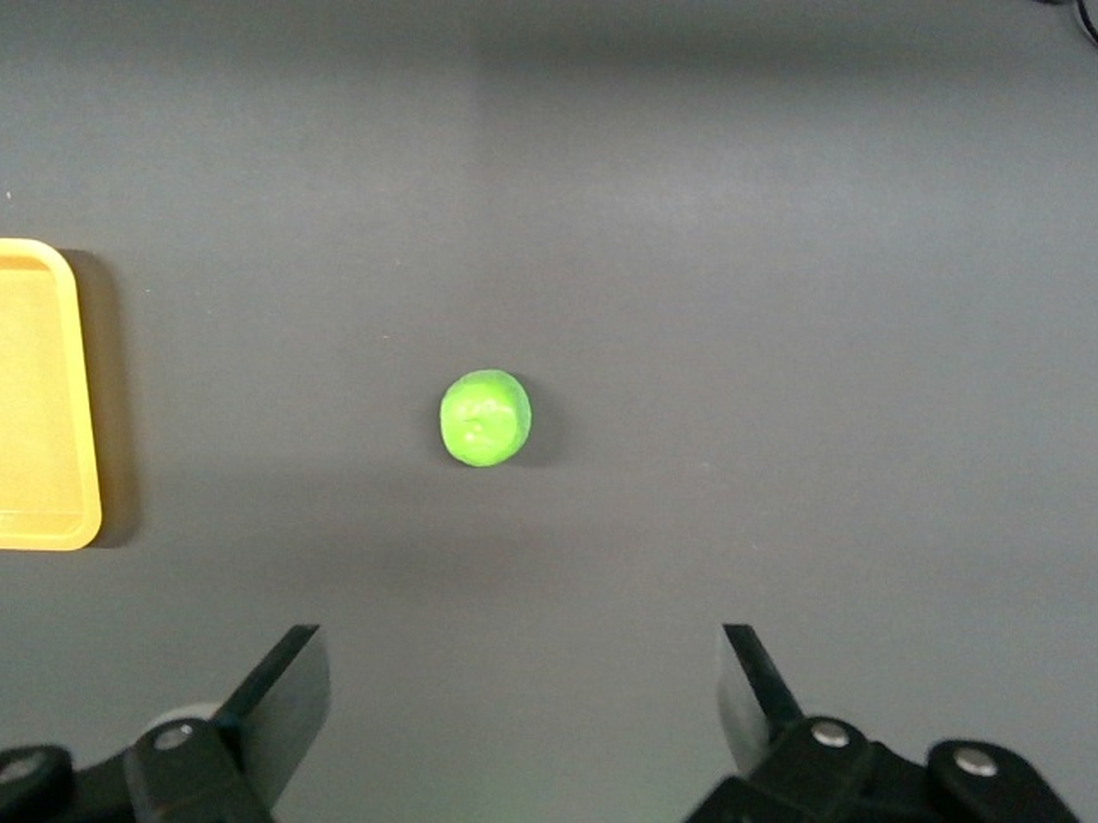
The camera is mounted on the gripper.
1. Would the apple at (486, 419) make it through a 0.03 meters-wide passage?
no
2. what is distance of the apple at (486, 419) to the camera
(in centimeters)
49.7
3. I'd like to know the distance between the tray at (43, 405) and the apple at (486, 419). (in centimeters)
40.7
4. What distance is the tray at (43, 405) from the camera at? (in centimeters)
57.8
